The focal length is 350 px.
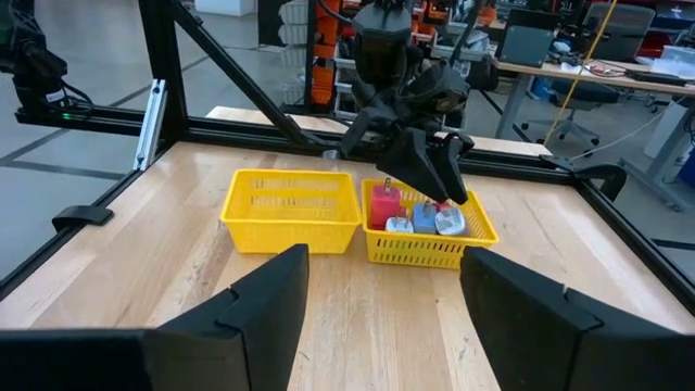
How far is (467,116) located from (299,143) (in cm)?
275.4

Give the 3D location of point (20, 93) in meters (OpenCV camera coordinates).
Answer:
(-0.545, -0.171, 0.577)

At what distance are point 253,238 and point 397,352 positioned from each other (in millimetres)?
189

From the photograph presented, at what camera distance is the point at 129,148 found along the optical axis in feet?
7.023

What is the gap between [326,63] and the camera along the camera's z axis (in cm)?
244.9

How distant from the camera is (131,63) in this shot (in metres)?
3.183

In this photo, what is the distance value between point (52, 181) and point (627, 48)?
380.6 centimetres

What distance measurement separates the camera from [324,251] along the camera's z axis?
16.17 inches

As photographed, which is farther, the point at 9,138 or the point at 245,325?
the point at 9,138

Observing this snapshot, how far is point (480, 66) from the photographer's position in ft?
6.542

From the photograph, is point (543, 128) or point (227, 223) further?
point (543, 128)

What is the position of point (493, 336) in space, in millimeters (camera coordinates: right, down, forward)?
(35, 34, 85)

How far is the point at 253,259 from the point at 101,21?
5.204m

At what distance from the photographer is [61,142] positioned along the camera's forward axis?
6.955 ft

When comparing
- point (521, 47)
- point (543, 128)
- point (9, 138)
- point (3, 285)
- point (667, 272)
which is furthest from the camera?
point (543, 128)

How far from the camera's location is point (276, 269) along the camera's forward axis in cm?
8.5

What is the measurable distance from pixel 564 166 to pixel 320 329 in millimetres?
554

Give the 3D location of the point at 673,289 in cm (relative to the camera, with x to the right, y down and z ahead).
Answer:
(39.3, 11.2, 42.4)

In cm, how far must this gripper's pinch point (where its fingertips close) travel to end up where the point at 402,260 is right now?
30.6

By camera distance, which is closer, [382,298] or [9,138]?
[382,298]

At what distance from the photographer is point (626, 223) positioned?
0.515 meters

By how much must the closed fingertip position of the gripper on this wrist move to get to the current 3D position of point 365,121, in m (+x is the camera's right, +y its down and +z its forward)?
(0.005, -0.093, 0.233)

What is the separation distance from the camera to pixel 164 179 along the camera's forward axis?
0.515m

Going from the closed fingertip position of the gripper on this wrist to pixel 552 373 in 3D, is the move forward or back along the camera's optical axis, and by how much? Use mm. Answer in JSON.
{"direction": "back", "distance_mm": 45}

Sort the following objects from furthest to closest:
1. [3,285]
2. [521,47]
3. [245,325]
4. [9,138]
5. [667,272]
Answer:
[9,138], [521,47], [667,272], [3,285], [245,325]

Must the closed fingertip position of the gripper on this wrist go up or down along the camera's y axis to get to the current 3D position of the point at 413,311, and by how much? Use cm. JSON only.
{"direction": "down", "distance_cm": 9.9}

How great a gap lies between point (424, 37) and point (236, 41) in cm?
265.2
